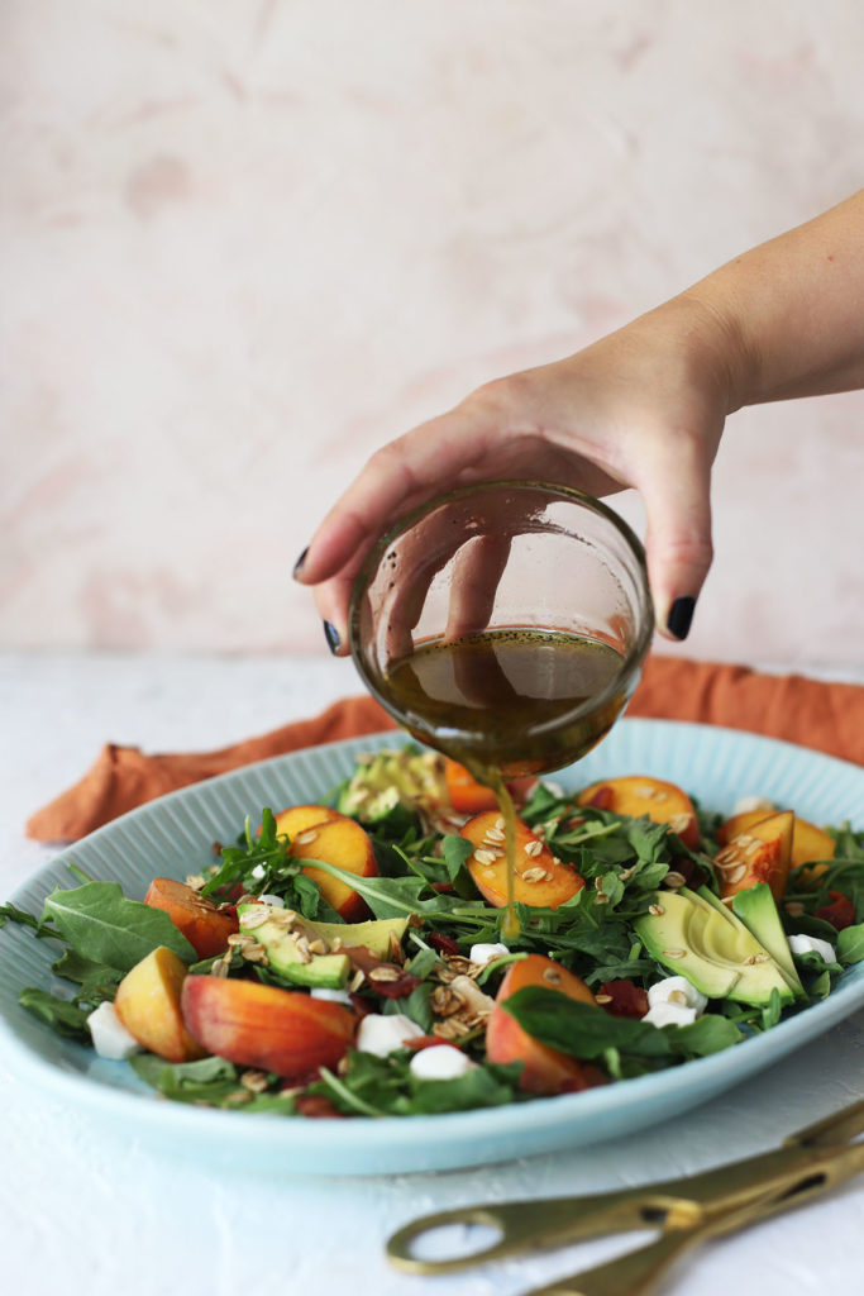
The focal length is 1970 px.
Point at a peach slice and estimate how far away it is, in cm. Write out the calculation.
Pixel: (267, 1025)
Edge pixels: (182, 1005), (349, 1044)
Size in pixels = √((349 - 182)² + (1044 - 1005)²) = 171 px
Real size ≈ 5.5 cm
Distance from the camera = focal length · real size / size in pixels = 1970 · 5.5 / 171 = 63.4 cm
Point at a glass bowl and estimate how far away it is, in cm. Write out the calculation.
Pixel: (504, 624)
Edge pixels: (359, 670), (647, 575)
Size in pixels = √((647 - 359)² + (670 - 575)²) = 303 px
Real size ≈ 10.6 cm
Distance from the camera = focal length · real size / size in pixels = 1970 · 10.6 / 303 = 68.9 cm
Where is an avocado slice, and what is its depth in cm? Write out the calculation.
Pixel: (711, 951)
Edge pixels: (645, 914), (791, 1001)
Size in pixels = √((791 - 645)² + (1001 - 914)²) = 170 px
Real size ≈ 5.9 cm
Distance from the camera = focal length · real size / size in pixels = 1970 · 5.9 / 170 = 68.4 cm
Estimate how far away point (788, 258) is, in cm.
78.2
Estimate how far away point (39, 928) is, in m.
0.713
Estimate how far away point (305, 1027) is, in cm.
62.8
